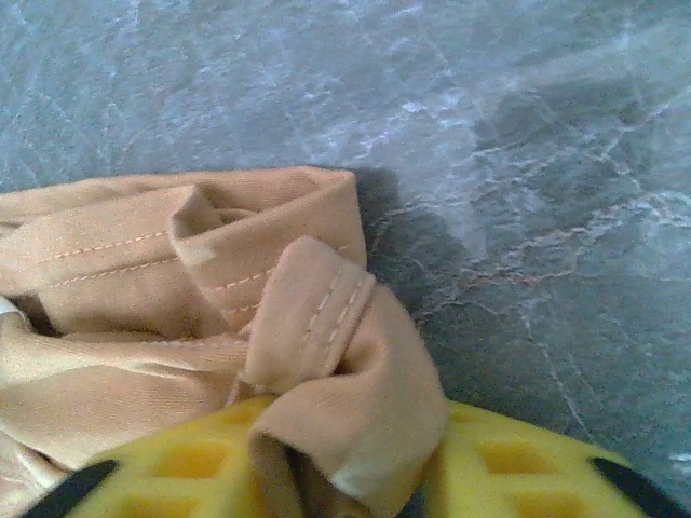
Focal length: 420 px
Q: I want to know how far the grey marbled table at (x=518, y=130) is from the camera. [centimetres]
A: About 7.2 centimetres.
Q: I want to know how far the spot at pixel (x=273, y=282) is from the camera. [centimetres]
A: About 7.8 centimetres.
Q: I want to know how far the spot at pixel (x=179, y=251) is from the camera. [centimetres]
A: About 8.5 centimetres.
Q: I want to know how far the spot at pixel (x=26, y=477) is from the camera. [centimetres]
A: About 12.2 centimetres.
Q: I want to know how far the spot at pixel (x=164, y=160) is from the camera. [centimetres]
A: About 10.5 centimetres.
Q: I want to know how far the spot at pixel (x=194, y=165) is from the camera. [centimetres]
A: About 10.2 centimetres.
